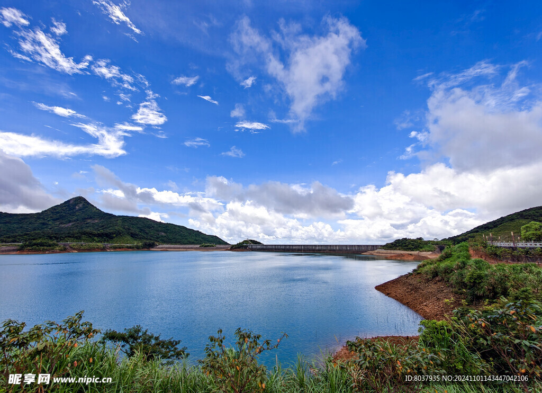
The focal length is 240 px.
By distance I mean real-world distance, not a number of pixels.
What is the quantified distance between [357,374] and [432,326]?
15.6ft

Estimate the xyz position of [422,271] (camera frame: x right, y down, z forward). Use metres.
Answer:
(16.34, 8.13, 26.02)

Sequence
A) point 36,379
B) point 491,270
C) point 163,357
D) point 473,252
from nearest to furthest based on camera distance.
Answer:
point 36,379 → point 163,357 → point 491,270 → point 473,252

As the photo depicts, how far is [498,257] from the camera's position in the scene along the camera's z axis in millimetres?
26297

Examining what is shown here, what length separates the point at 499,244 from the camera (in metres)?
34.3

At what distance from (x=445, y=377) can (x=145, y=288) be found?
3230 cm

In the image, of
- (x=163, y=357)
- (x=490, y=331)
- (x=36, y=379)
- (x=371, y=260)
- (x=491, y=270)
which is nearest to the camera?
(x=36, y=379)

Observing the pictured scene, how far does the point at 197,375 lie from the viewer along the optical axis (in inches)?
232

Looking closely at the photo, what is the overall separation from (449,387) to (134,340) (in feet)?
36.9

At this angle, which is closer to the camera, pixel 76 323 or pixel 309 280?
pixel 76 323

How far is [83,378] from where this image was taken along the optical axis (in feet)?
15.9

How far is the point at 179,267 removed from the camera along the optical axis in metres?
56.3

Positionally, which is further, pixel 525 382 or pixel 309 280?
pixel 309 280

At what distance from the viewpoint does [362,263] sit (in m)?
62.1

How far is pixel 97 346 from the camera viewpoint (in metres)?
5.84

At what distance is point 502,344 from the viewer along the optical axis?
4.78m

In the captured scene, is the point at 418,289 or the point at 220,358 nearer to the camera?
the point at 220,358

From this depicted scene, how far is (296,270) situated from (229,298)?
26526 mm

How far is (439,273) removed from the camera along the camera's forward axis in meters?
22.4

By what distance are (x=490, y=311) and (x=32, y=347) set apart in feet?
34.3

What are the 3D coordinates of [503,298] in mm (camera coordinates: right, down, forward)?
(5849, 2575, 6070)

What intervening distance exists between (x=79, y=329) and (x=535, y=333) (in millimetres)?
9488

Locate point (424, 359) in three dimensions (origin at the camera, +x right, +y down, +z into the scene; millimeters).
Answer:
(2931, 3102, 4602)
